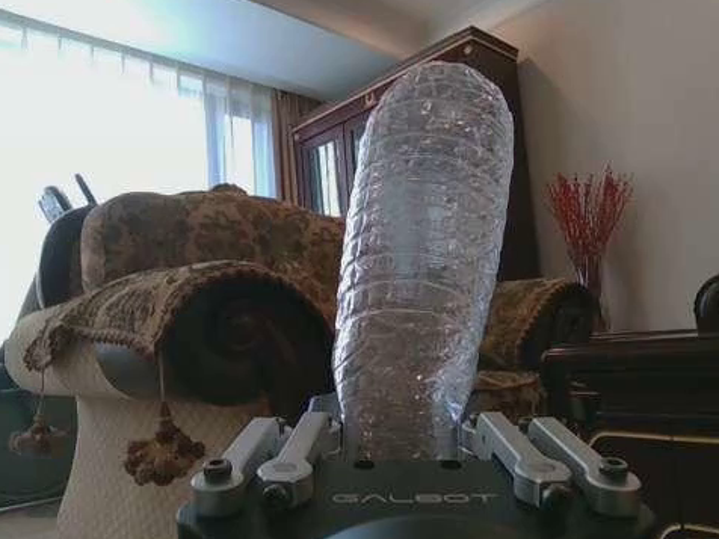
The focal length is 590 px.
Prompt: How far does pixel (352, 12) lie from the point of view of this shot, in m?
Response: 3.463 metres

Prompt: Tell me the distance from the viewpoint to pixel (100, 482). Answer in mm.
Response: 1324 millimetres

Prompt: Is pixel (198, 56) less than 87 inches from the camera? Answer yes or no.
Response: no

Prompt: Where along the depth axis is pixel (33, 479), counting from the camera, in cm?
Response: 221.6 centimetres

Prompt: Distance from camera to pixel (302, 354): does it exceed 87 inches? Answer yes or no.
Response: no

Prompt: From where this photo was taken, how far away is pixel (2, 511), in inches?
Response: 84.5 inches

